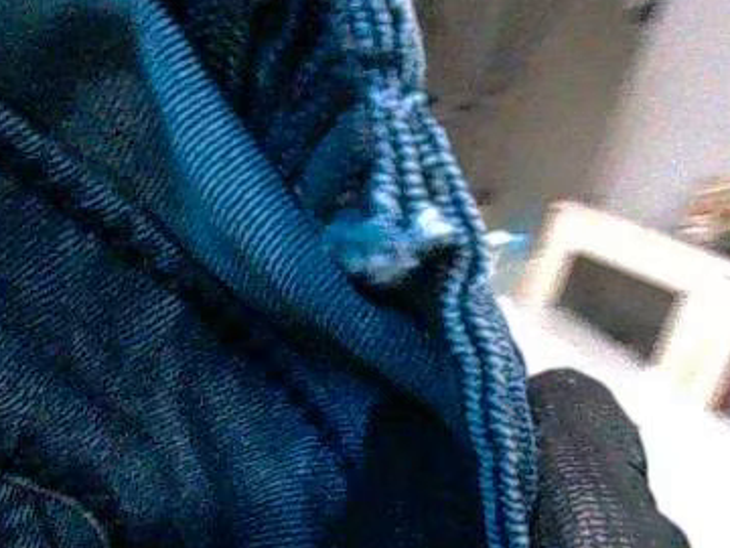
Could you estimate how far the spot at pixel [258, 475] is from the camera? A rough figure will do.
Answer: 4 inches
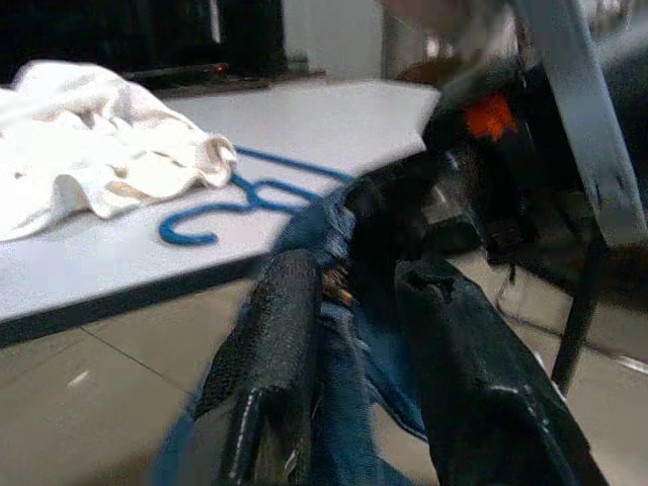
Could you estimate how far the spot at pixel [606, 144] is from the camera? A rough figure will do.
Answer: 4 inches
